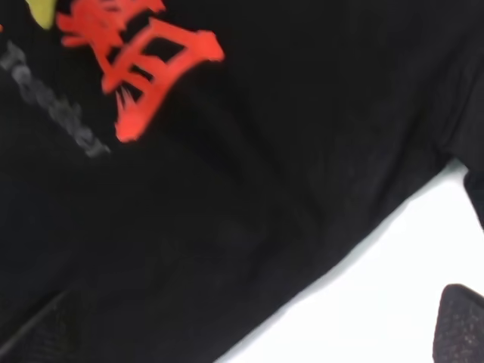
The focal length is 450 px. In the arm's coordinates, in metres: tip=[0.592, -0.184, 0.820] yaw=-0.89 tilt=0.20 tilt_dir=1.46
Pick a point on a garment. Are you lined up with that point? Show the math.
Garment: pixel (214, 147)
Spot straight below the gripper: (278, 199)
Error right in the image ≈ -0.030 m
Error up in the image ≈ 0.025 m
Image right, in the arm's axes = (cos(yaw), sin(yaw)) = (cos(-0.89), sin(-0.89)) = (0.629, -0.777)
Image up, in the arm's axes = (-sin(yaw), cos(yaw)) = (0.777, 0.629)
Move = error right * image right + error up * image up = -0.030 * (0.629, -0.777) + 0.025 * (0.777, 0.629) = (0.001, 0.039) m
Goal = tip + move = (0.592, -0.184) + (0.001, 0.039) = (0.593, -0.145) m
Distance to move = sqrt(0.001^2 + 0.039^2) = 0.039 m
Lined up (within 0.02 m)? 0.039 >= 0.02, so no
